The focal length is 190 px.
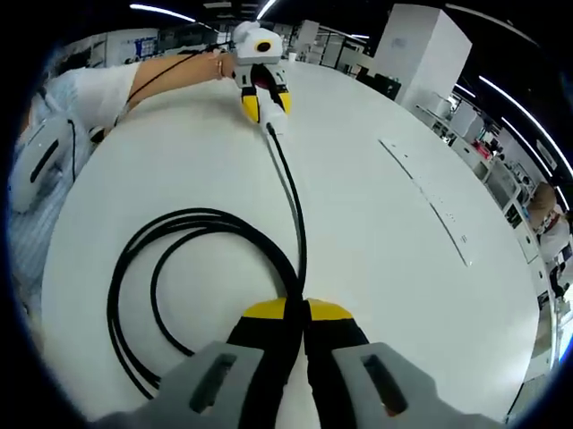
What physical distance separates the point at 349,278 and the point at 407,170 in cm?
26.3

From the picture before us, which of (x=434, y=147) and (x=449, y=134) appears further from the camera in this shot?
(x=449, y=134)

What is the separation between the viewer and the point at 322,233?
0.173m

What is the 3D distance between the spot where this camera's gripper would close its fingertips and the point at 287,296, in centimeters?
1.8

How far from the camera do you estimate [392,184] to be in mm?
257

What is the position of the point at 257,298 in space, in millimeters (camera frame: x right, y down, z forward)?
(-28, 58, 125)

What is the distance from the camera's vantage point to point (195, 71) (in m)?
0.257

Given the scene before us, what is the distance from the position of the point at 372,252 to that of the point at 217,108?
1.198 ft

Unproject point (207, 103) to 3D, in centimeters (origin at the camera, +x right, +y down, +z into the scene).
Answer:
(-19.2, -24.8, 31.8)

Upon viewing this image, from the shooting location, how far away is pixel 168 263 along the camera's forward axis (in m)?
0.122

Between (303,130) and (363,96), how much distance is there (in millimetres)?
654

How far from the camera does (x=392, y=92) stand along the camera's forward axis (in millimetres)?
2048

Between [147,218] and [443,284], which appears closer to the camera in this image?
[147,218]

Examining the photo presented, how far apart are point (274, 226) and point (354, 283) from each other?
0.085 metres

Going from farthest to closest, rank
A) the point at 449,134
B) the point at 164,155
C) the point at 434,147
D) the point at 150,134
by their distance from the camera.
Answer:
the point at 449,134
the point at 434,147
the point at 150,134
the point at 164,155

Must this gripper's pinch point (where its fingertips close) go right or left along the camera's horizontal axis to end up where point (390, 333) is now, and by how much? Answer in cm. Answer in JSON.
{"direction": "right", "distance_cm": 6.8}

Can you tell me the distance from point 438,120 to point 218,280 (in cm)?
275.8

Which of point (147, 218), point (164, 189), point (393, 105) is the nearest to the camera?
point (147, 218)

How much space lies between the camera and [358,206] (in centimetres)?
20.8

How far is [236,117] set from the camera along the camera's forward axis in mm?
288

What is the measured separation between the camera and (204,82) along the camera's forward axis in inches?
17.22

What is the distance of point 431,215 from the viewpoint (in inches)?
9.33

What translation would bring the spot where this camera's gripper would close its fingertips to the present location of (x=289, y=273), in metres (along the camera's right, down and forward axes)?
(-0.017, -0.015, 0.006)

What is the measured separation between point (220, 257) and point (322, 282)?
0.083 m

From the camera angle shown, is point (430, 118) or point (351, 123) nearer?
point (351, 123)

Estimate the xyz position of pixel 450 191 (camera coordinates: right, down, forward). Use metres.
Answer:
(0.345, -0.060, 0.318)

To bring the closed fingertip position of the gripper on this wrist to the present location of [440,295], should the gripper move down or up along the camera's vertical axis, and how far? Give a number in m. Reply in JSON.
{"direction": "down", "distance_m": 0.031}
